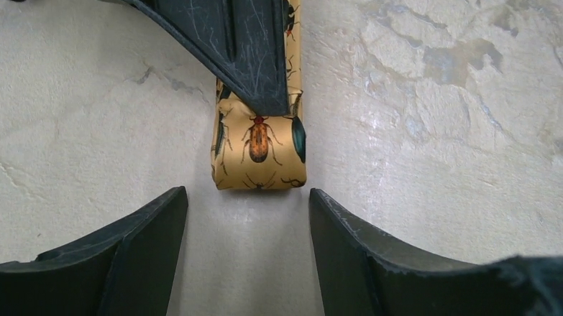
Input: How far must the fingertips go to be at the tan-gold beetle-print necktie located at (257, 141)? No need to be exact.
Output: 3 cm
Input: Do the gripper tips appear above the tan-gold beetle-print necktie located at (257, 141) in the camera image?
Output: no
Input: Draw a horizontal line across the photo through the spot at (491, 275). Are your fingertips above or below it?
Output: above
